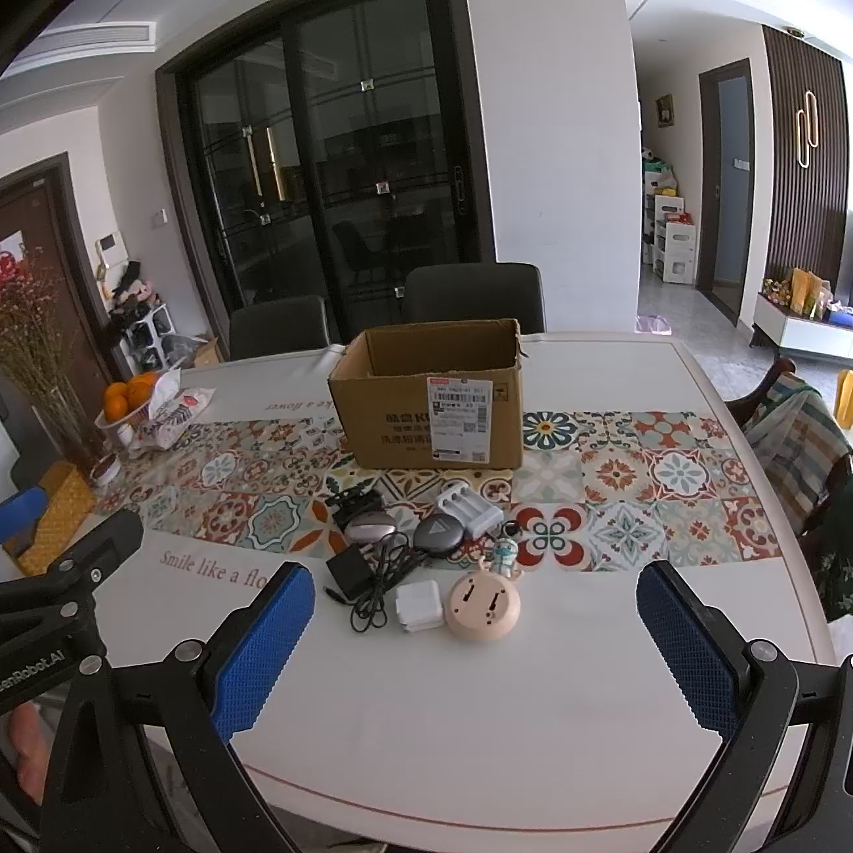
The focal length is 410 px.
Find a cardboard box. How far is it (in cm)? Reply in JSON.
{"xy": [379, 383], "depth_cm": 45.9}
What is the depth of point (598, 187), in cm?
127.3
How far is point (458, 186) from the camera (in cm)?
140.0
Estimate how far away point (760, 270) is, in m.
1.989
